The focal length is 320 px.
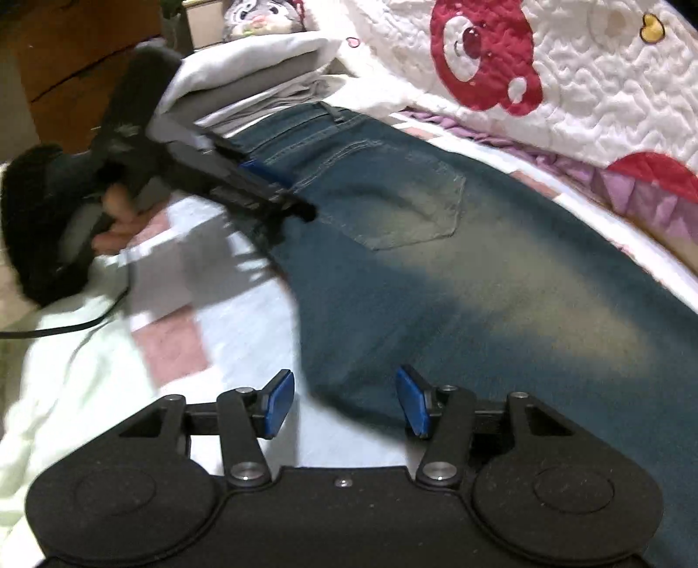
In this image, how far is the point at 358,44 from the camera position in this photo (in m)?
0.417

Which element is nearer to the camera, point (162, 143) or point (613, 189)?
point (162, 143)

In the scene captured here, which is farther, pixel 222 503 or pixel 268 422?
pixel 268 422

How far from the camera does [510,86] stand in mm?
291

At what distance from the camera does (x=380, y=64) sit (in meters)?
0.414

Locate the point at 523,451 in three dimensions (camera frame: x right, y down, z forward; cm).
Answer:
(3.9, 3.2, 5.8)

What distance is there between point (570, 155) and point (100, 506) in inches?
17.36

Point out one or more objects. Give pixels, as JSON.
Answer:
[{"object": "sheet", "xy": [174, 346]}, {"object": "jeans", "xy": [479, 271]}, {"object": "cable", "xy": [64, 330]}]

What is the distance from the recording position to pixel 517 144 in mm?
336

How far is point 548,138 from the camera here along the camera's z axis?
0.959ft

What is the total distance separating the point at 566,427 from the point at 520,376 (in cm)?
7.3

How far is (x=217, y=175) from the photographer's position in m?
0.169

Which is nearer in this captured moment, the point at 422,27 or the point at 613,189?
the point at 613,189

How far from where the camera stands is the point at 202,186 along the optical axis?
0.557 ft

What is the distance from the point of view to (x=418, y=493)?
0.171 feet

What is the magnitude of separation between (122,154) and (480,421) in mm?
219

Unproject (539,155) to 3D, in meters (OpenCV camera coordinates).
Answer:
(0.242, -0.180, 0.318)

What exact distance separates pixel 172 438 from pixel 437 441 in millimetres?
63
